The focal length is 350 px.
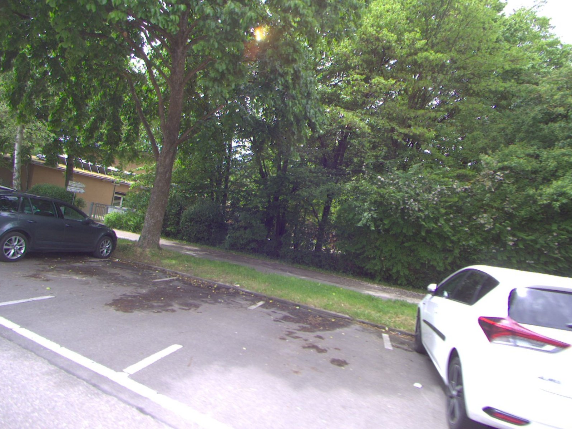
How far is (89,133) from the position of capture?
48.0 feet

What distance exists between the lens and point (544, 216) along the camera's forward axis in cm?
1085

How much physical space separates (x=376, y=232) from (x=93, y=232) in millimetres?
9307

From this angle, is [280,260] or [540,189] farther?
[280,260]

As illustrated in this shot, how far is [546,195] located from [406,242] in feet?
14.5

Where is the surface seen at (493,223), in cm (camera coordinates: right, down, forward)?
(629, 27, 1068)

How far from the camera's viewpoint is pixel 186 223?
18.5 metres

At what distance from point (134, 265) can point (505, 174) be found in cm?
1117

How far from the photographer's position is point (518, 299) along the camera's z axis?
2.77 meters

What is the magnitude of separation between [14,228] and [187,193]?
1328cm

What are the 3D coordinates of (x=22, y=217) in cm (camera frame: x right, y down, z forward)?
(-572, 6, 770)

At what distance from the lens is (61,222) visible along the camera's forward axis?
854 cm

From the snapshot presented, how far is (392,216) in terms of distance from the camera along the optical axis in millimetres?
12386

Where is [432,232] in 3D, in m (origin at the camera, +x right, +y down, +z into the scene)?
(4.97, 0.58, 11.95)

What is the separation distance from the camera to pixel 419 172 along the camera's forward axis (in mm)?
12410

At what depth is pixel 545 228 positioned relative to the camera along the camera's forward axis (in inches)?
412

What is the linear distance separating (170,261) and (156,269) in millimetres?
730

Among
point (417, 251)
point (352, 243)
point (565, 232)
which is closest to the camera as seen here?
point (565, 232)

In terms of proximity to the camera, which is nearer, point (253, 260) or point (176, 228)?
point (253, 260)

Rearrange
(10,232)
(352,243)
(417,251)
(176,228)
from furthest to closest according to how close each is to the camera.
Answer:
(176,228)
(352,243)
(417,251)
(10,232)

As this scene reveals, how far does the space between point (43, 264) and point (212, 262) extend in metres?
4.67

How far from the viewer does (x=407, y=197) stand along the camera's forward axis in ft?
37.3

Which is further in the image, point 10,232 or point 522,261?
point 522,261
